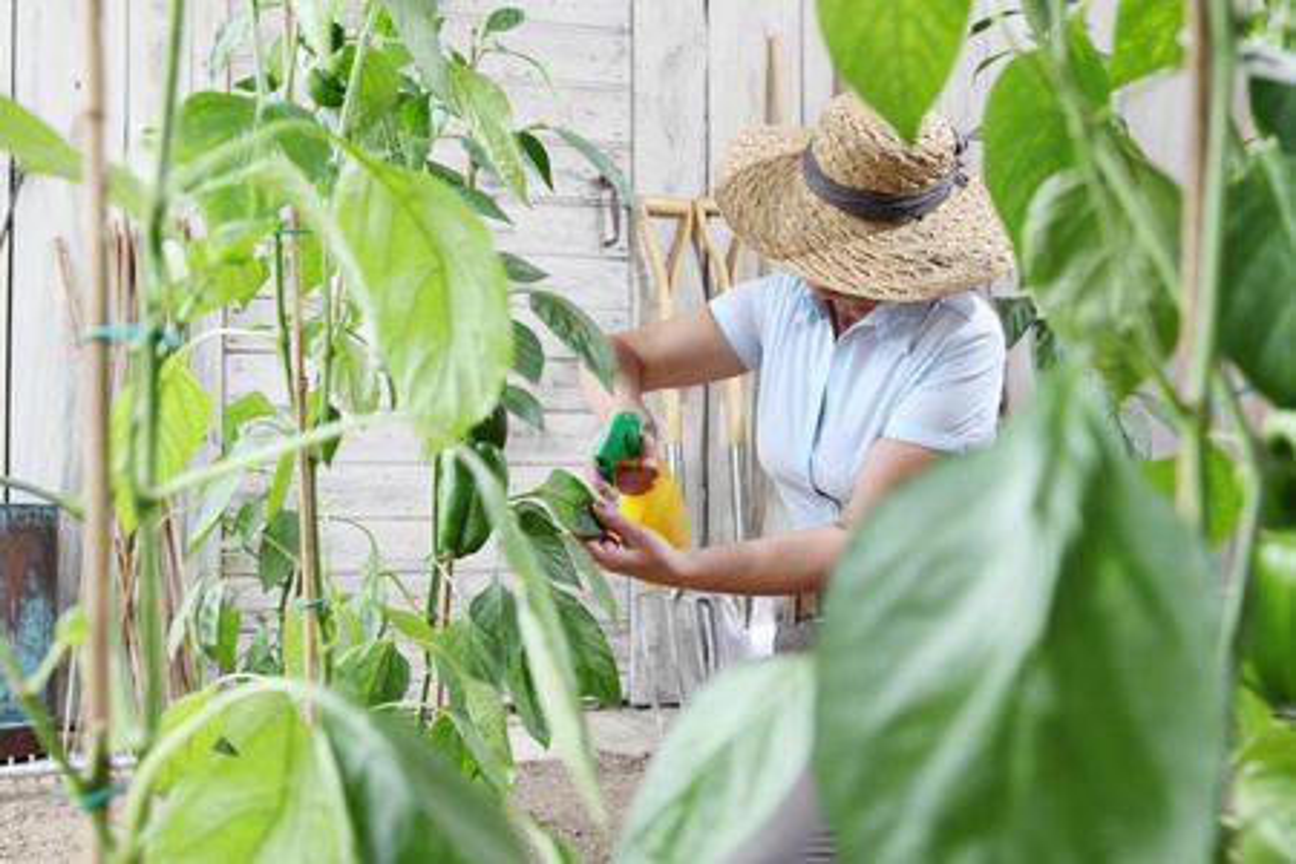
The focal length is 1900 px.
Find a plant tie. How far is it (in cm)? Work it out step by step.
Location: (131, 335)
Edges: (82, 332), (182, 341)
Size in the image = sqrt((182 - 82)**2 + (341 - 332)**2) = 100 px
Physical size ~ 6.2 cm
Distance = focal length * physical size / size in the image = 1900 * 6.2 / 100 = 117.8 cm
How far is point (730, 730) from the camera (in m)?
1.101
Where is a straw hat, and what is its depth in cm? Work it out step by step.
Location: (874, 191)
Edges: (718, 168), (1012, 249)
Size in the image = sqrt((1012 - 718)**2 + (249 - 168)**2) = 305 px
Physical size ~ 37.9 cm
Distance = focal length * physical size / size in the image = 1900 * 37.9 / 305 = 236.1 cm
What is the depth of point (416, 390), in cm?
120.3
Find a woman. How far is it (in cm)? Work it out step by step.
Location: (825, 338)
Edges: (698, 586), (934, 119)
Size in the image = sqrt((934 - 698)**2 + (586 - 119)**2) = 523 px
Physical size ~ 67.2 cm
Distance = focal length * physical size / size in the image = 1900 * 67.2 / 523 = 244.1 cm
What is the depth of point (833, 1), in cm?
115.3
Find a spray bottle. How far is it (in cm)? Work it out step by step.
Location: (658, 496)
Edges: (609, 424), (684, 548)
Size in the image = sqrt((684 - 609)**2 + (548 - 424)**2) = 145 px
Physical size ~ 18.8 cm
Distance = focal length * physical size / size in the image = 1900 * 18.8 / 145 = 246.3 cm
